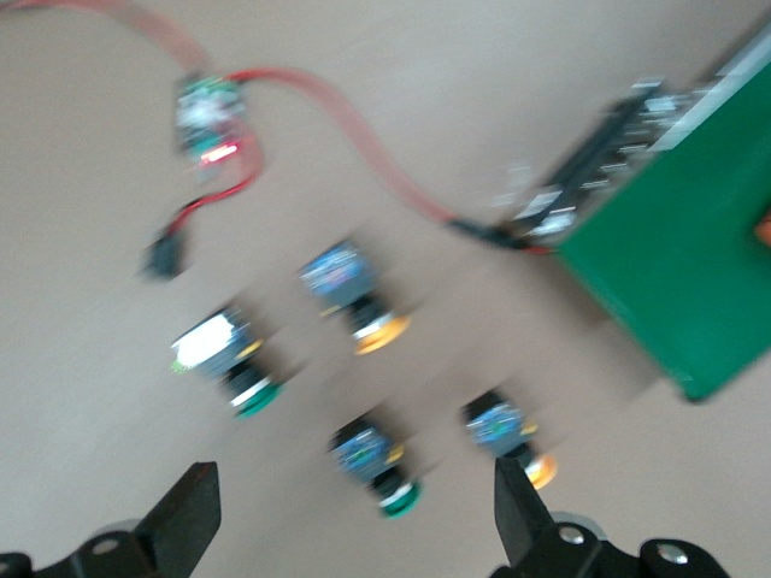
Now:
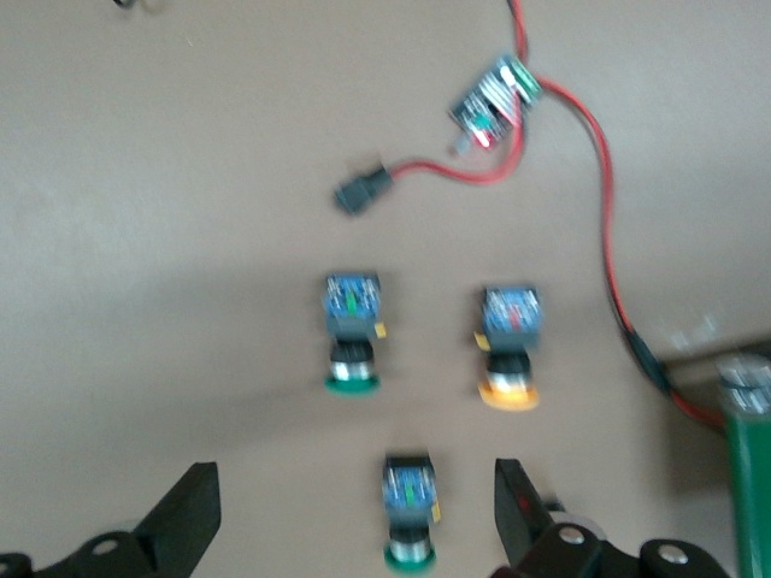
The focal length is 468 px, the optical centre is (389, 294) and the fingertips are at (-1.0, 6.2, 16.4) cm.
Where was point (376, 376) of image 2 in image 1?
[281, 381]
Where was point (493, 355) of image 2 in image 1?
[352, 312]
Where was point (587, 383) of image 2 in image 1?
[450, 281]
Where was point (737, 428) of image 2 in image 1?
[561, 249]
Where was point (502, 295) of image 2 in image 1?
[315, 265]
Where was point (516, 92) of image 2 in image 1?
[216, 101]
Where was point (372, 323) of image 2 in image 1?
[238, 346]
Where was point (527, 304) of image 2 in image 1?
[343, 257]
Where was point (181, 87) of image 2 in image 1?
out of view
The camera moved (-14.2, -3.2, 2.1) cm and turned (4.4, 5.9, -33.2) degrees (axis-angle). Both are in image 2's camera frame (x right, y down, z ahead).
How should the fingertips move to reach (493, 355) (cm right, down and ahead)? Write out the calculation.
In image 1: (352, 312)
Lens distortion: small
With the camera's turn undone = (352, 312) rotated by (-4.4, -5.9, 33.2) degrees = (291, 309)
Parallax in x = 291 − 493 = -202 px
Pixels from centre = 291 − 389 = -98 px
Depth = (focal length × move right − pixels from centre × move ahead) / parallax = (468 × (-14.2) − (-98) × 2.1) / (-202) = (-6645.6 − (-205.8)) / (-202) = -6439.8 / (-202) = 31.9 cm
Right of the camera = (x − centre x) × depth / focal length = (493 − 389) × 31.9 / 468 = 7.1 cm
Down from the camera = (y − centre y) × depth / focal length = (355 − 294) × 31.9 / 468 = 4.2 cm
Offset = (right, down, depth) − fingertips = (7.1, 4.2, 31.9) − (-1.0, 6.2, 16.4) = (8.1, -2.0, 15.5) cm
Between the fingers? no
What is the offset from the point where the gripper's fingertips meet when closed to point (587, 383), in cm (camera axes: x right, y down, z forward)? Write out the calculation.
In image 1: (450, 281)
Lens distortion: small
With the camera's turn undone = (450, 281) rotated by (-4.4, -5.9, 33.2) degrees = (391, 337)
Parallax in x = 391 − 587 = -196 px
Pixels from centre = 391 − 389 = 2 px
Depth = (focal length × move right − pixels from centre × move ahead) / parallax = (468 × (-14.2) − 2 × 2.1) / (-196) = (-6645.6 − 4.2) / (-196) = -6649.8 / (-196) = 33.9 cm
Right of the camera = (x − centre x) × depth / focal length = (587 − 389) × 33.9 / 468 = 14.3 cm
Down from the camera = (y − centre y) × depth / focal length = (383 − 294) × 33.9 / 468 = 6.4 cm
Offset = (right, down, depth) − fingertips = (14.3, 6.4, 33.9) − (-1.0, 6.2, 16.4) = (15.3, 0.2, 17.5) cm
Between the fingers? no
